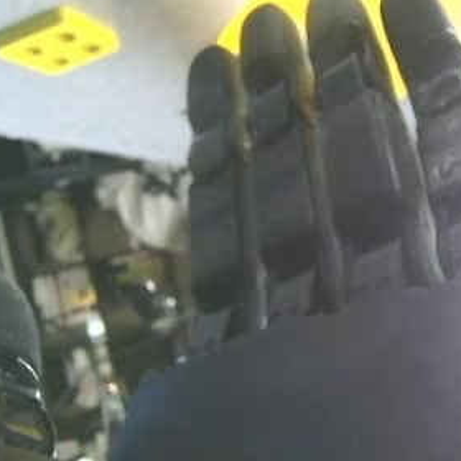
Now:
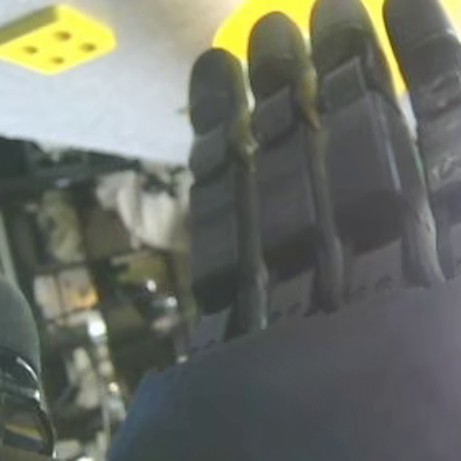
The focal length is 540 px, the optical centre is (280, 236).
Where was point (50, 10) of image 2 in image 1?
[54, 12]
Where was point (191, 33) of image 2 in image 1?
[195, 36]
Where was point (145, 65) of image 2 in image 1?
[148, 66]
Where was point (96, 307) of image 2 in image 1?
[95, 307]
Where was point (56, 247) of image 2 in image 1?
[56, 247]
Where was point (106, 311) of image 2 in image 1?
[105, 312]
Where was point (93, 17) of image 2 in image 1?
[97, 19]
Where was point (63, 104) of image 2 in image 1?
[65, 105]
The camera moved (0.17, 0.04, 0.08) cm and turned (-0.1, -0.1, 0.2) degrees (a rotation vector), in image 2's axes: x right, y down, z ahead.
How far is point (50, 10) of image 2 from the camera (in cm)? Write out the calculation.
Match in image 1: (54, 12)
Lens distortion: small
Corrected for the turn = (54, 12) rotated by (0.1, 0.1, -0.2) degrees = (54, 12)
Disparity in x = 54 - 50 = 4 px, too small to triangulate
Depth ≈ 23.1 cm
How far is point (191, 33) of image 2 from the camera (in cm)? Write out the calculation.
Match in image 1: (195, 36)
Lens distortion: small
Corrected for the turn = (195, 36) rotated by (0.1, 0.1, -0.2) degrees = (195, 35)
Disparity in x = 195 - 191 = 4 px, too small to triangulate
Depth ≈ 28.9 cm
